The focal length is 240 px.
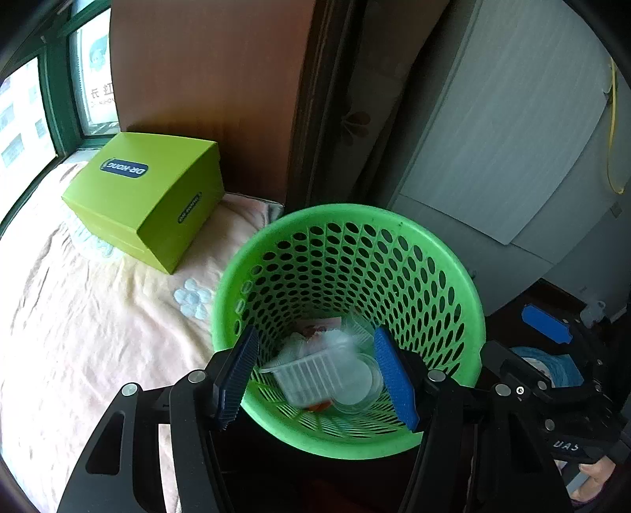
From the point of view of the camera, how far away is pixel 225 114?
230 mm

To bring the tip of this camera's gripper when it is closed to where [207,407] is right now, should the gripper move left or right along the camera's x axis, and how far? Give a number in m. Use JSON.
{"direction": "left", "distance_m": 0.035}

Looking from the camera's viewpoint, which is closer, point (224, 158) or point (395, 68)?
point (224, 158)

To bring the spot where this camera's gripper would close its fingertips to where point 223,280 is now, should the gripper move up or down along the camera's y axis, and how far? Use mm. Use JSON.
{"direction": "up", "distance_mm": 23}

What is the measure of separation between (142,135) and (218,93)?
13.2 centimetres

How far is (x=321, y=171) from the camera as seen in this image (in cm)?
63.4

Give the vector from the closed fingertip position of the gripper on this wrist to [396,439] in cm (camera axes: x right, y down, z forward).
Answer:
(6.2, 9.5, 1.4)

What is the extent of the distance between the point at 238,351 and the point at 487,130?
0.534m

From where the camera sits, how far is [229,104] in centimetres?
21.9

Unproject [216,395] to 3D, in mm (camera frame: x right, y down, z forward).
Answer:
(-33, 43, 69)

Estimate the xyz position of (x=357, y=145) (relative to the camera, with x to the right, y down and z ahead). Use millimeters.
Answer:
(105, -302, 535)

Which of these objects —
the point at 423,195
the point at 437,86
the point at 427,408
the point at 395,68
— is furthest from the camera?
the point at 423,195

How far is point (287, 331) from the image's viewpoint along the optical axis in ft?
1.315

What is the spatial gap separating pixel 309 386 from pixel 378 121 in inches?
22.04

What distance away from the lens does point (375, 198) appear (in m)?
0.662

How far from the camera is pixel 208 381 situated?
0.242 feet

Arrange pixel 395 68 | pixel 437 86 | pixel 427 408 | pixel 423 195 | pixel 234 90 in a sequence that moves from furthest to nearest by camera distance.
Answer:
pixel 423 195, pixel 395 68, pixel 437 86, pixel 234 90, pixel 427 408

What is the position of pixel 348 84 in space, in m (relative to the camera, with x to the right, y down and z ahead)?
(0.074, -0.403, 0.417)

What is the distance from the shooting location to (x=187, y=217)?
0.242 meters

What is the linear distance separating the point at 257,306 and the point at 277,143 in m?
0.196

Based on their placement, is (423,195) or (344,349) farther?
(423,195)

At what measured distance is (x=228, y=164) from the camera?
290 millimetres

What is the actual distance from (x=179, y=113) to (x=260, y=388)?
33.4 centimetres

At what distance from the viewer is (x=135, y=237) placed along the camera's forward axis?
17.9cm

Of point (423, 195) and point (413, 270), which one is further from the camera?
point (423, 195)

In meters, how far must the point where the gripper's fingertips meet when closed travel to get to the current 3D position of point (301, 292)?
0.246

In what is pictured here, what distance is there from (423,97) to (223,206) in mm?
455
